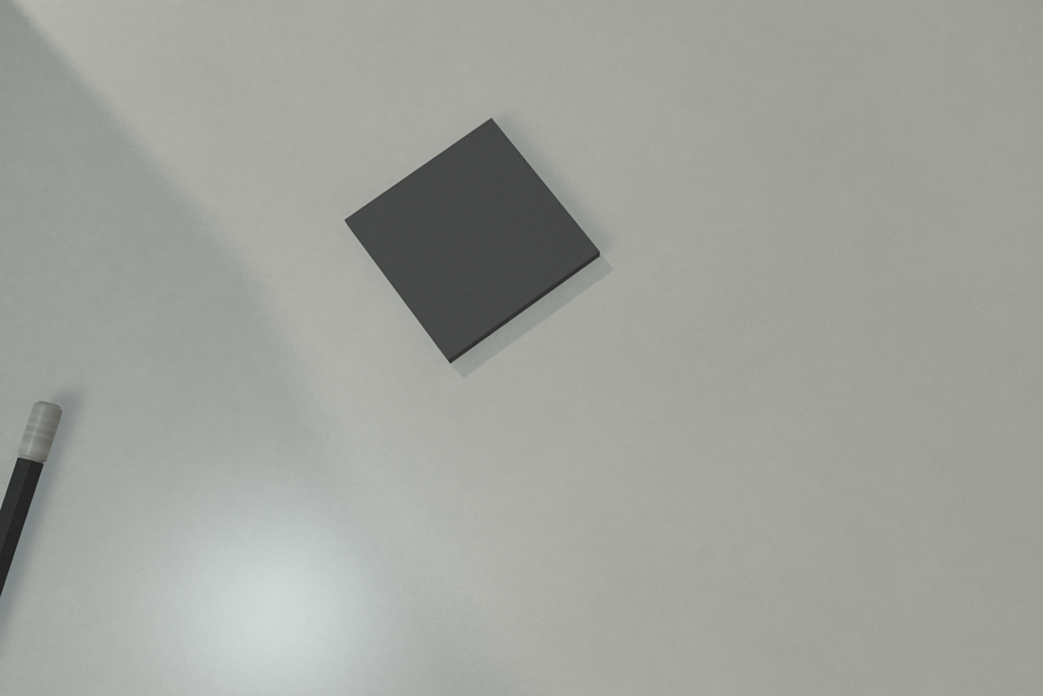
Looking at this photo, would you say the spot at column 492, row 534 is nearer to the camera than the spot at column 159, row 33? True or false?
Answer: True.
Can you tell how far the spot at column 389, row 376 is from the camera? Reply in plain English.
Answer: The depth of the spot at column 389, row 376 is 29.5 cm.
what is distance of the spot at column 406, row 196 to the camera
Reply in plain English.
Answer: In this image, the depth of the spot at column 406, row 196 is roughly 30.4 cm.
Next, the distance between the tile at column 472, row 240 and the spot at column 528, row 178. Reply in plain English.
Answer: Straight-line distance, the tile at column 472, row 240 to the spot at column 528, row 178: 2.2 cm.
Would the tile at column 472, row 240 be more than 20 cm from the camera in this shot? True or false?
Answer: True.
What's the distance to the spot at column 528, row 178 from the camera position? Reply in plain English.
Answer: Relative to the camera, the spot at column 528, row 178 sits at a depth of 30.3 cm.
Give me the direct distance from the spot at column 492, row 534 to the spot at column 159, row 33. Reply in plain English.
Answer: The spot at column 492, row 534 and the spot at column 159, row 33 are 16.7 cm apart.
